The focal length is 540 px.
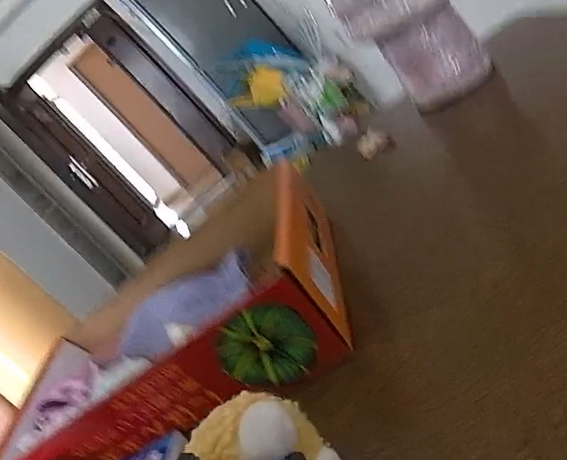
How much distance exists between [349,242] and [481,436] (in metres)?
0.241

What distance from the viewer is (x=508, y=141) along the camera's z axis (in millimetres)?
385

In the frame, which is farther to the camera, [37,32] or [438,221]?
[37,32]

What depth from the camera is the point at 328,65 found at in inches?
82.52

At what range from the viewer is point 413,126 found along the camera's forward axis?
546 mm

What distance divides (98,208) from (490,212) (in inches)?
170.75

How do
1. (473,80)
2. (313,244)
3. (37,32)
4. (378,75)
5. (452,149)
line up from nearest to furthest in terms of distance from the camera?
(313,244) → (452,149) → (473,80) → (378,75) → (37,32)

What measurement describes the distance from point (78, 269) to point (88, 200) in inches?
37.59

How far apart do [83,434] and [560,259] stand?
0.315 m

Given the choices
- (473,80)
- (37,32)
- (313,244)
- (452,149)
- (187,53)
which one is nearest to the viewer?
(313,244)

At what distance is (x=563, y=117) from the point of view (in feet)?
1.169

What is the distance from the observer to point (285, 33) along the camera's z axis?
2.857m

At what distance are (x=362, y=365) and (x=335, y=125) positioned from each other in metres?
1.922

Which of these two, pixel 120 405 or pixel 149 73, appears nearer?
pixel 120 405

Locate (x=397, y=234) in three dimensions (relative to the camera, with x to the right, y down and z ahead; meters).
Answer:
(0.083, 0.002, 0.385)

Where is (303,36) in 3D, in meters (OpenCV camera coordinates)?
(0.110, -0.959, 2.491)

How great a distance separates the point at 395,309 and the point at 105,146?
5065 millimetres

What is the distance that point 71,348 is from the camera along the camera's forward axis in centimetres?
56.0

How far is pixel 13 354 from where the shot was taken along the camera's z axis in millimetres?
547

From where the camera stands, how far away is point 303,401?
29.7cm

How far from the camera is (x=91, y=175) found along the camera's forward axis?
14.673 feet

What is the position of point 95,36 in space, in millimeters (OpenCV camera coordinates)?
(-1660, -1853, 4479)

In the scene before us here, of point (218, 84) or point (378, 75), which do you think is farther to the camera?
point (218, 84)
